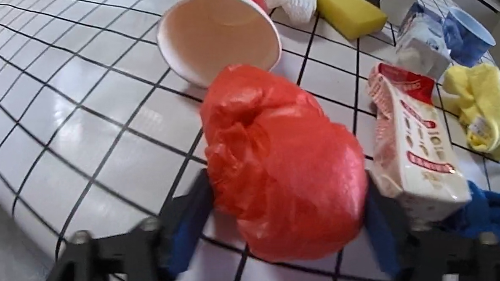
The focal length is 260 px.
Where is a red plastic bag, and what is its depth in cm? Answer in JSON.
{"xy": [286, 170], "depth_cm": 8.8}
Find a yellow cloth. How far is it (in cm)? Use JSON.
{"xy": [478, 100], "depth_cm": 16.7}
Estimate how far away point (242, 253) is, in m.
0.10
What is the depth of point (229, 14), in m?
0.14
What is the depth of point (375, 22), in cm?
23.5
